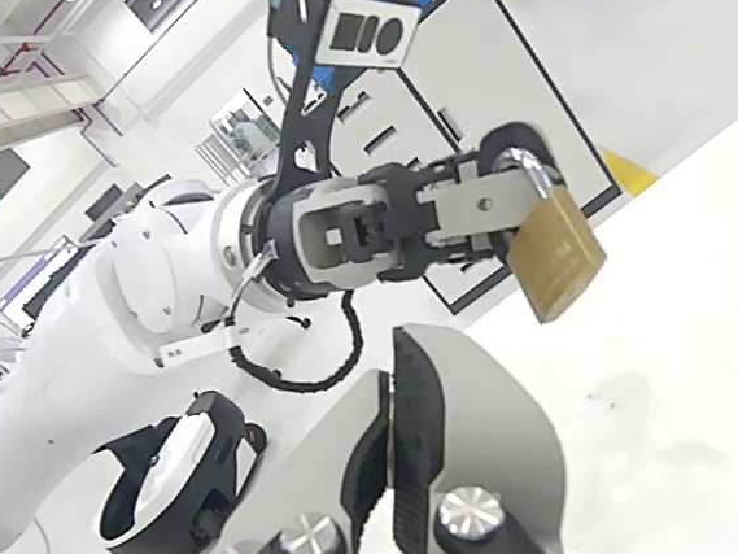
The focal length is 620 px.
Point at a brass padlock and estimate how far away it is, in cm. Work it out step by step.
Pixel: (554, 257)
Edge pixels: (510, 247), (580, 209)
Size in the image = sqrt((580 - 510)**2 + (247 - 209)**2) = 80 px
True size ~ 2.8 cm
Depth = focal length * true size / size in the image = 620 * 2.8 / 80 = 21.7 cm
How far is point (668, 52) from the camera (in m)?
2.806
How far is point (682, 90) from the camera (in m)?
2.419
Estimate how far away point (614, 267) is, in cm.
50.1
